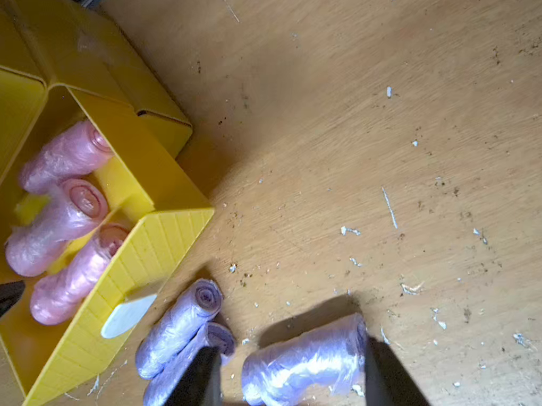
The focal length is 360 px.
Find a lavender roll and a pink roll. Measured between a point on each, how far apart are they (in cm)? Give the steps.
Lavender roll: pixel (193, 310), depth ≈ 31.9 cm
Pink roll: pixel (73, 213), depth ≈ 28.3 cm
Gap across the image ≈ 12.3 cm
Depth gap = 31.9 - 28.3 = 3.6 cm
Total distance = √(gap across the image² + depth gap²) = √(12.3² + 3.6²) = 12.8 cm
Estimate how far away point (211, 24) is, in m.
0.392
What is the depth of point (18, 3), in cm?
30.7
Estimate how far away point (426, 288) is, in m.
0.262
